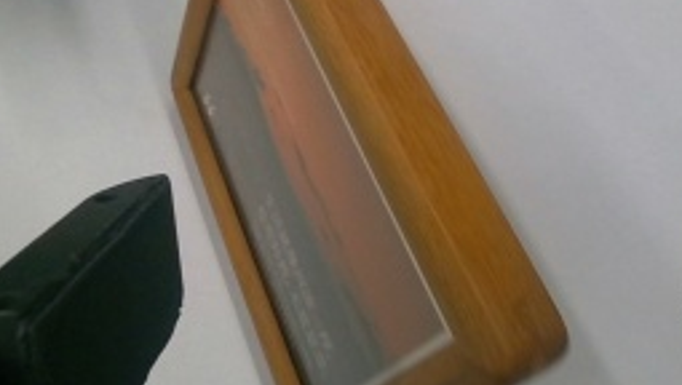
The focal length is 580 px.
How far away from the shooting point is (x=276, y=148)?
183mm

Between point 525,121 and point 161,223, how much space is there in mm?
206

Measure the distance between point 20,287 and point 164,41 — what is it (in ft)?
0.769

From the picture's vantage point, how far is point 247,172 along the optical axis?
8.23 inches

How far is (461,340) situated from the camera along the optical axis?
0.396 ft

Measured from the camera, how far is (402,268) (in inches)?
5.30

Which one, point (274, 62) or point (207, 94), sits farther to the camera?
point (207, 94)

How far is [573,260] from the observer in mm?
233

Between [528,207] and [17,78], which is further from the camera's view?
[17,78]

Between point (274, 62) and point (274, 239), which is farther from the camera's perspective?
point (274, 239)

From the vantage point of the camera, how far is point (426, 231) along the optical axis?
12.4cm

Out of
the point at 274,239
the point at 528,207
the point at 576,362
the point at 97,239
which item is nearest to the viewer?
the point at 97,239

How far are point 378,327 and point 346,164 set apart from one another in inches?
1.66

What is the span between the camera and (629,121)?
0.838 ft

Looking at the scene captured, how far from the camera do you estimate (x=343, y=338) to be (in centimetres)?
16.7

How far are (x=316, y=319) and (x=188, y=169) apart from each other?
4.12 inches

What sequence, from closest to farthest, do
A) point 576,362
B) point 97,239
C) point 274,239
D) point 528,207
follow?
1. point 97,239
2. point 274,239
3. point 576,362
4. point 528,207

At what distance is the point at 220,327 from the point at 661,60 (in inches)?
9.23

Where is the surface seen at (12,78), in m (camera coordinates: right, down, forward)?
(-0.149, -0.052, 0.273)

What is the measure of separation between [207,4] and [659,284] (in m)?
0.207

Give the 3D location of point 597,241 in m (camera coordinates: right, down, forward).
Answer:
(0.107, 0.021, 0.235)

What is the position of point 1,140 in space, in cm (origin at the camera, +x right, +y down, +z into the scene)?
(-14.6, -2.3, 26.1)

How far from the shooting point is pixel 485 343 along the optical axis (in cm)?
11.5
